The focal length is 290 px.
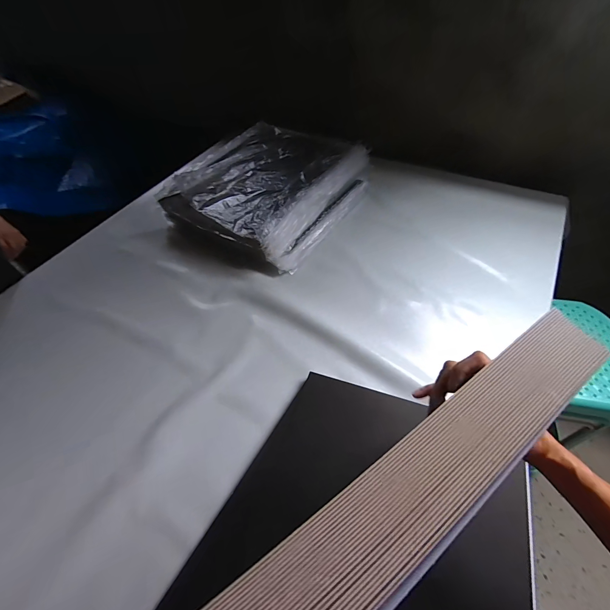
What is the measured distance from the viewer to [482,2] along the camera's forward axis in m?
0.784

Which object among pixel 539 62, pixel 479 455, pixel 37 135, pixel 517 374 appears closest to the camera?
pixel 479 455

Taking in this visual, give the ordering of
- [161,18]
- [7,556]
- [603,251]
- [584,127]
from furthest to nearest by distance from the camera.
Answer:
[161,18]
[603,251]
[584,127]
[7,556]

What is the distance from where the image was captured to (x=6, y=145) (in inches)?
61.28

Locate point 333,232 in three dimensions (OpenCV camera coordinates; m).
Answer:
(0.083, -0.206, 0.838)

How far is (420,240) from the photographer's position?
839mm

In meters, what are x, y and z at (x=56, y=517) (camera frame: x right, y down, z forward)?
(-0.497, 0.426, 0.583)

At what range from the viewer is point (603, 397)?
70.4 centimetres

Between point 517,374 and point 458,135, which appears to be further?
point 458,135

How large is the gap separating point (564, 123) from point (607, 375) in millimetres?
754

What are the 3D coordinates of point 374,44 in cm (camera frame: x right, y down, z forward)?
(24.0, -88.9, 102.2)

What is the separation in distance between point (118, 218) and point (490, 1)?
3.873ft

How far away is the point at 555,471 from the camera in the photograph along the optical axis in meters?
0.280

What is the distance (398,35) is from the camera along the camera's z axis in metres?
0.965

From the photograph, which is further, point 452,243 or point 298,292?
point 452,243

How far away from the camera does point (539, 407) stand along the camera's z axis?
0.504ft

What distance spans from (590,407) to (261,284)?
2.894 ft

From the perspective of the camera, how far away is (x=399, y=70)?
3.371 ft

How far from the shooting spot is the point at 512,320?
60.8 cm

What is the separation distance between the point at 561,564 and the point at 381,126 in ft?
5.785

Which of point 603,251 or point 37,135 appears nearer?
point 603,251

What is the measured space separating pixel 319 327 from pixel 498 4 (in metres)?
0.946

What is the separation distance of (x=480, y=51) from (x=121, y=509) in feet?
4.626
